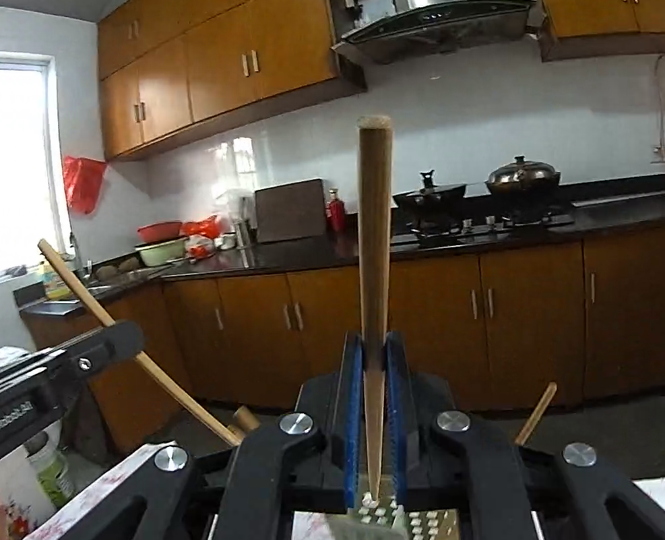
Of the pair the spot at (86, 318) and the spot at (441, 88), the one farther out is the spot at (441, 88).
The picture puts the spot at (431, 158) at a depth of 186 centimetres.
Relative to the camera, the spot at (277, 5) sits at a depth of 157 centimetres.
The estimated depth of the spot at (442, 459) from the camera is 7 centimetres.
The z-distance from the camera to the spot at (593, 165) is 157 centimetres.
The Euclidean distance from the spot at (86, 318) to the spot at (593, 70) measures 255 centimetres.
